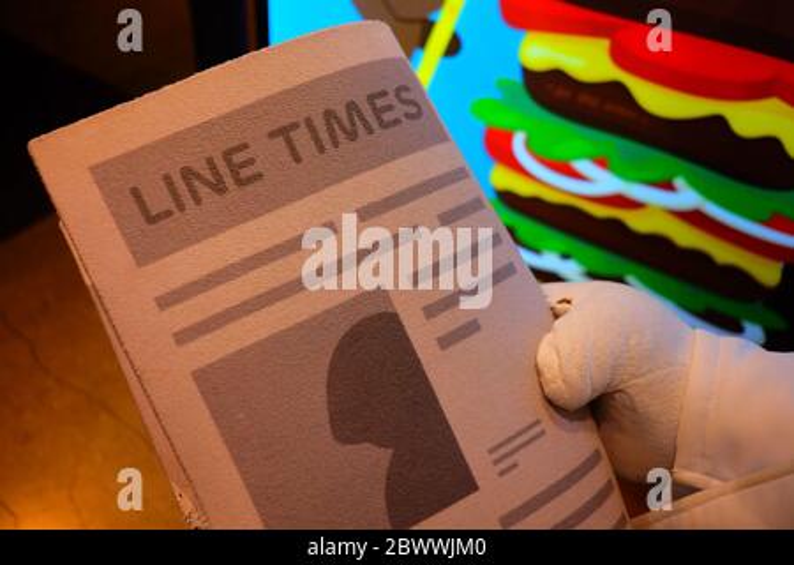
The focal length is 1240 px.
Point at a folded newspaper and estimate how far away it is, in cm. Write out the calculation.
Pixel: (322, 299)
Endpoints: (131, 103), (533, 527)
Span in pixels = √((533 − 131)² + (527 − 103)²) = 584 px
Physical span ≈ 38.0 cm
Distance from the camera = focal length × physical span ÷ span in pixels = 1240 × 38.0 ÷ 584 = 80.7 cm
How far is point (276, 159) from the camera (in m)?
0.812
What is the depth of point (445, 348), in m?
0.819
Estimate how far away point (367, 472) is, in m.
0.793
